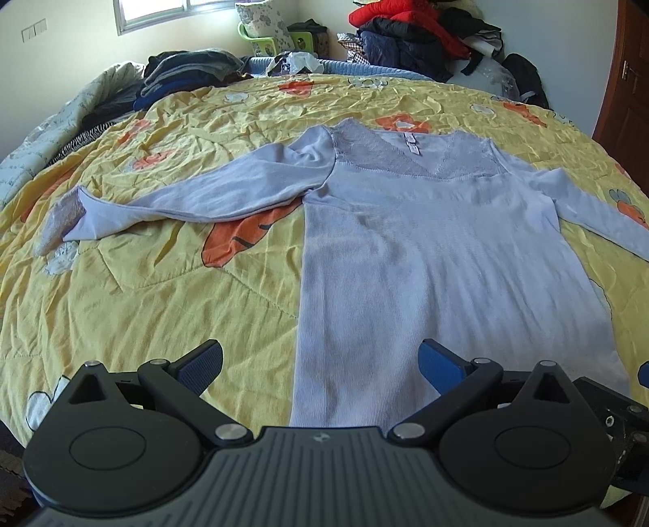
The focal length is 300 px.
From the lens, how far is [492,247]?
0.25 metres

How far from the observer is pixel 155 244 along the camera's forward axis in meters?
0.28

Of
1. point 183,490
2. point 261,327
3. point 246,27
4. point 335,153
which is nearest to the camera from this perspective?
point 183,490

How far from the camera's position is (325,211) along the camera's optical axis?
11.42 inches

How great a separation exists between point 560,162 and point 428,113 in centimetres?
27.4

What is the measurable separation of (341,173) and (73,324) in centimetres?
32.9

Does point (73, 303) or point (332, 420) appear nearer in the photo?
point (332, 420)

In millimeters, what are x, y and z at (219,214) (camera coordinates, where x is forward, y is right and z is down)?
(297, -104, -56)

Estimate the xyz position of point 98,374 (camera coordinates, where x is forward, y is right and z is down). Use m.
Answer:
(0.074, -0.071, 0.034)

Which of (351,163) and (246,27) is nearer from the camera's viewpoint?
(351,163)

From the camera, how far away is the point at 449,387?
10.2 cm

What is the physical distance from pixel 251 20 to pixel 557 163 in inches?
84.72

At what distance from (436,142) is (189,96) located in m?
0.59

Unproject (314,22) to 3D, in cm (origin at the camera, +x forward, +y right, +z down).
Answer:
(204.3, -5.1, -219.9)

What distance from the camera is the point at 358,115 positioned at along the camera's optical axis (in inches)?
18.87

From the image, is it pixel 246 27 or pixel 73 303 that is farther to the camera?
pixel 246 27

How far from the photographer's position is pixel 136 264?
0.848 feet

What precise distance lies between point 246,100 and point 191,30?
73.42 inches

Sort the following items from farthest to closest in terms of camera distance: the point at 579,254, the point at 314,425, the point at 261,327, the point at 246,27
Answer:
the point at 246,27 > the point at 579,254 > the point at 261,327 > the point at 314,425

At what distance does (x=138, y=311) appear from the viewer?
0.23 meters

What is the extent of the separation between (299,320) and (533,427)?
0.587 ft

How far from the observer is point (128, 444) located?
1.86 inches

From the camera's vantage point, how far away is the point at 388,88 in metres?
0.61
